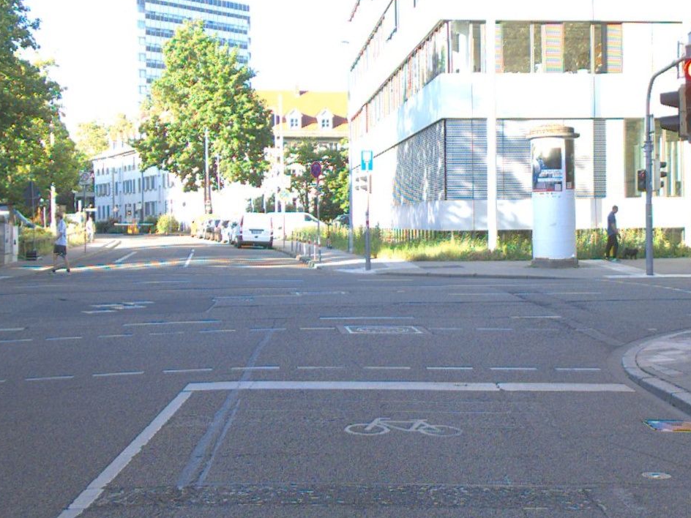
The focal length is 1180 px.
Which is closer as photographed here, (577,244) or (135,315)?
(135,315)

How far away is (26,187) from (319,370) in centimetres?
4682

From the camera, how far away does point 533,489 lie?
709cm

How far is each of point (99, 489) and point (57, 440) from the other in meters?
1.79

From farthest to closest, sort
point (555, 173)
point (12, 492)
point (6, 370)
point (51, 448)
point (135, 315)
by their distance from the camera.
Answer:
point (555, 173), point (135, 315), point (6, 370), point (51, 448), point (12, 492)

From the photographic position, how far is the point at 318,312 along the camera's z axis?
757 inches

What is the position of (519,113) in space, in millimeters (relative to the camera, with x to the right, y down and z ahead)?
(6963, -5569, 46878)

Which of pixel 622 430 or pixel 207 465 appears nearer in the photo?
pixel 207 465

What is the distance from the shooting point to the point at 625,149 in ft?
184

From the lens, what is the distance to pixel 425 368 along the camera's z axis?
41.2 ft

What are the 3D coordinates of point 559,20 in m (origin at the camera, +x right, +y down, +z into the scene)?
(8.62, -9.15, 46.95)

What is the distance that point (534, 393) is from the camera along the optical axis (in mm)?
10892

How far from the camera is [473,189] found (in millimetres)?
47022

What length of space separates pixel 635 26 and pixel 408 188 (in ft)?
50.5

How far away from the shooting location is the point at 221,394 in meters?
10.8

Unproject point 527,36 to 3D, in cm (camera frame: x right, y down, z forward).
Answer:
(809, -940, 5187)

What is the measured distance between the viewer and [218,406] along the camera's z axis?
10119 mm

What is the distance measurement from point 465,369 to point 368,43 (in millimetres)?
67795

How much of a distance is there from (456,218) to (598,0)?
402 inches

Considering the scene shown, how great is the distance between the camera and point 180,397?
1065cm

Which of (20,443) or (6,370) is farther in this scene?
(6,370)

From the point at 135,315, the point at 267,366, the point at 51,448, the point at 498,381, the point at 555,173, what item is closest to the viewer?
the point at 51,448

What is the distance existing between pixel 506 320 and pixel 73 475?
11221 mm
